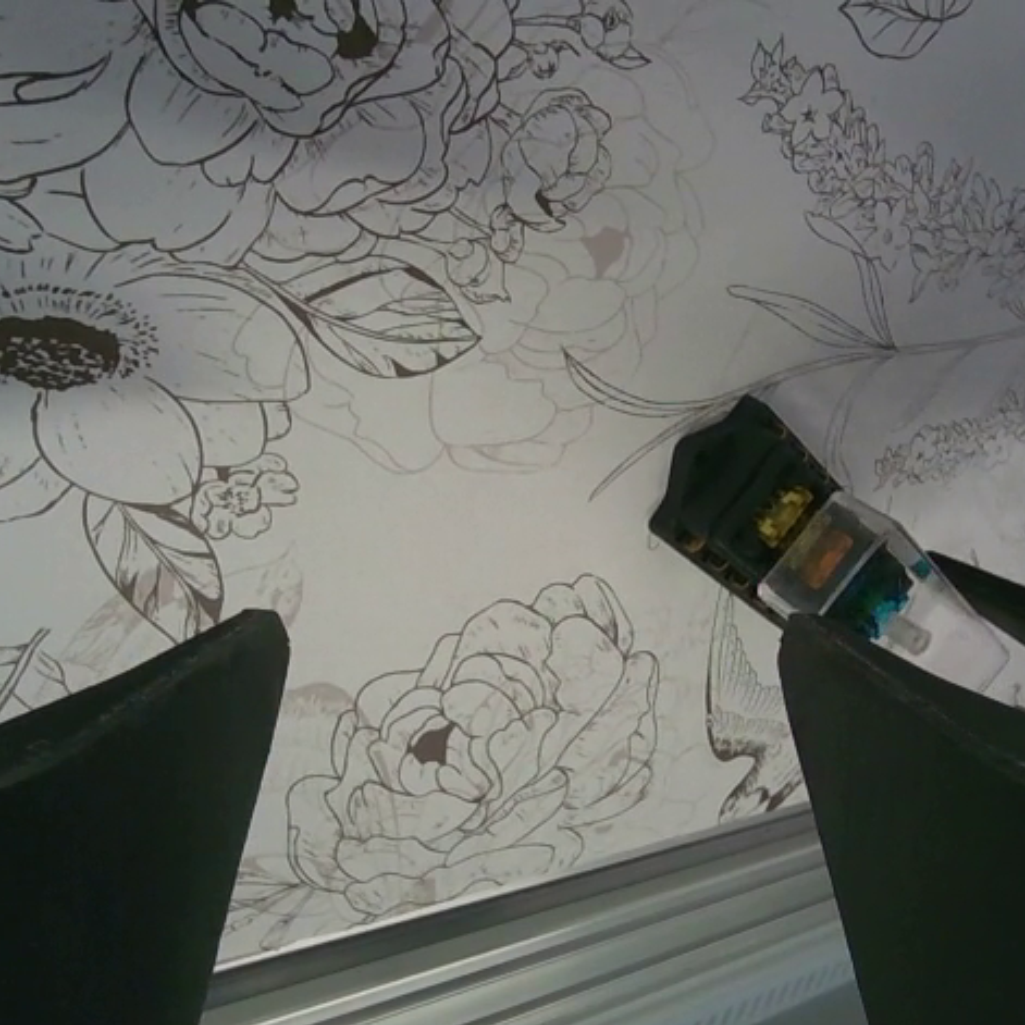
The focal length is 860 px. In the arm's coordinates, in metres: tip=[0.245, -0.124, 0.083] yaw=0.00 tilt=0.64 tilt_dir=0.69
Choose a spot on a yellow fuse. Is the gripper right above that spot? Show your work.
Yellow fuse: pixel (773, 521)
Where the gripper would land: (356, 468)
Error right in the picture ≈ 0.116 m
Error up in the picture ≈ -0.032 m
Picture right, in the arm's axes = (cos(yaw), sin(yaw)) = (cos(0.00), sin(0.00)) = (1.000, 0.000)
Picture up, in the arm's axes = (-sin(yaw), cos(yaw)) = (0.000, 1.000)
Move = error right × picture right + error up × picture up = 0.116 × (1.000, 0.000) + (-0.032) × (0.000, 1.000) = (0.116, -0.032) m
Goal = tip + move = (0.245, -0.124) + (0.116, -0.032) = (0.361, -0.156) m
Distance to move = √(0.116² + (-0.032)²) = 0.120 m
Lined up (within 0.02 m)? 0.120 ≥ 0.02, so no
